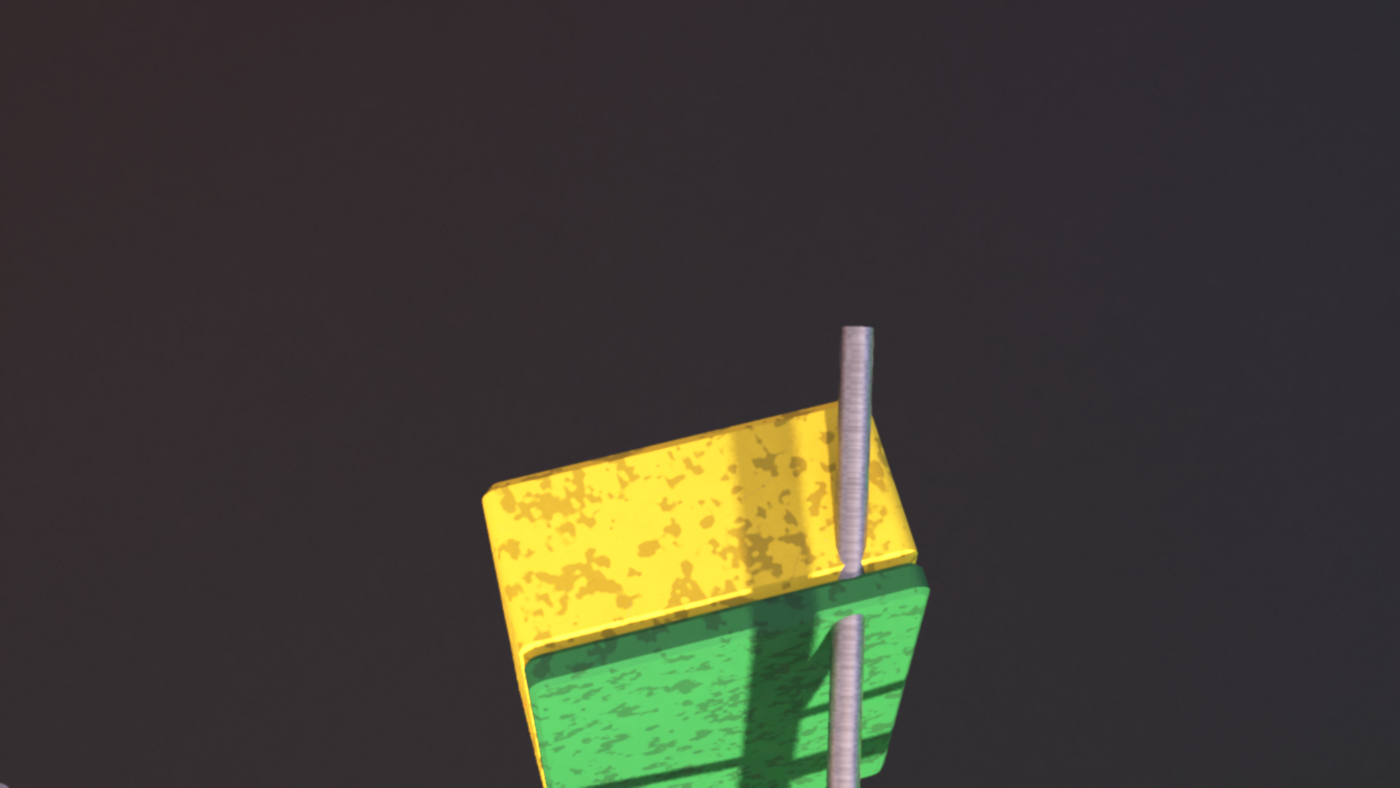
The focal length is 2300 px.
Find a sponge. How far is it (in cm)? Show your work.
Location: (701, 608)
Endpoints: (516, 669), (923, 572)
Apparent size = √((923 − 516)² + (669 − 572)²) = 418 px
Actual size ≈ 7.1 cm
Distance from the camera = focal length × actual size / apparent size = 2300 × 7.1 / 418 = 39.1 cm
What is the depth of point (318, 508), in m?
1.641
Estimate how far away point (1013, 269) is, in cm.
173.5
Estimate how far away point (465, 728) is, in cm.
157.1
